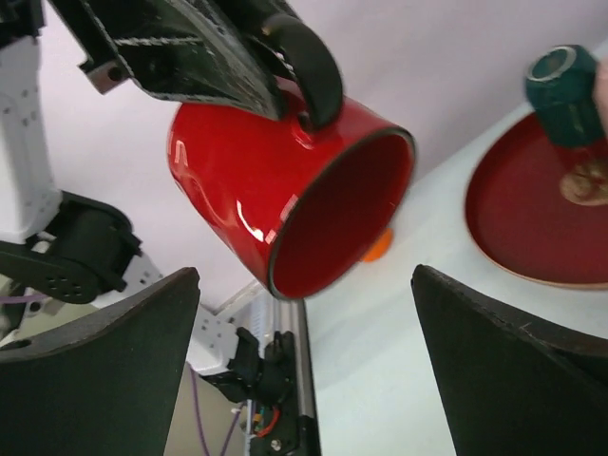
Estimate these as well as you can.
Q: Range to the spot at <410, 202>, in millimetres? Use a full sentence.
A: Seen from the camera, the spot at <410, 202> lies at a depth of 646 mm.
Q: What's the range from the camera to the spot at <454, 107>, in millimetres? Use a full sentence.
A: In this image, the depth of the spot at <454, 107> is roughly 655 mm.
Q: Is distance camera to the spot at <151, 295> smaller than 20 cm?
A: Yep
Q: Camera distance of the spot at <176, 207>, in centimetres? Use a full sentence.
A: Looking through the camera, the spot at <176, 207> is about 73.3 cm away.
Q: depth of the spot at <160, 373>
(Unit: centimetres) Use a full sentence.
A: In camera coordinates, the spot at <160, 373> has a depth of 11.0 cm.
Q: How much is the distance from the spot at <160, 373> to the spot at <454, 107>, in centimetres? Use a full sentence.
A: The vector from the spot at <160, 373> to the spot at <454, 107> has a length of 67.6 cm.
